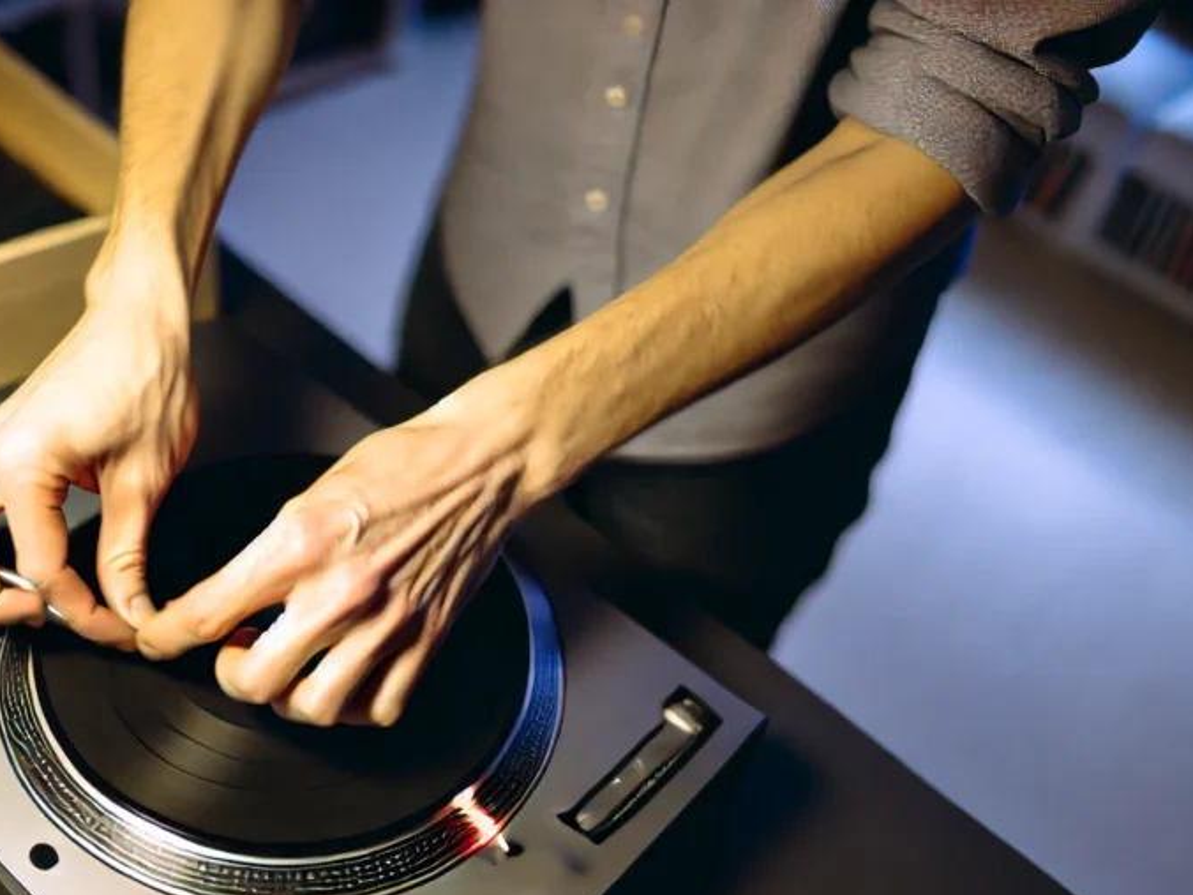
What depth would a depth sensor at the camera report for the turntable platter near column 262, row 765? (Unit: millimetres) Roughly is fine. 1124 mm or so.
Find the depth of the surface at column 367, row 489. (Unit: millimetres) Roughly is fine. Looks like 1084 mm.
Along the viewing direction, how far away is the surface at column 106, row 355? (Unit: millimetres) Roughly is fine. It's roughly 1176 mm from the lens.
Tell me the distance between the camera and the surface at column 839, row 433. (Unit: millimetres) Roughly is fine. Looks like 1548 mm.
So how far away from us is the surface at column 872, row 106 in this picture? (Unit: millimetres) Roughly is fine. The depth is 1241 mm.
How distant is the surface at column 872, row 106 from the turntable platter near column 262, row 765? (Unit: millimetres) Roughly is fine. About 573 mm apart.
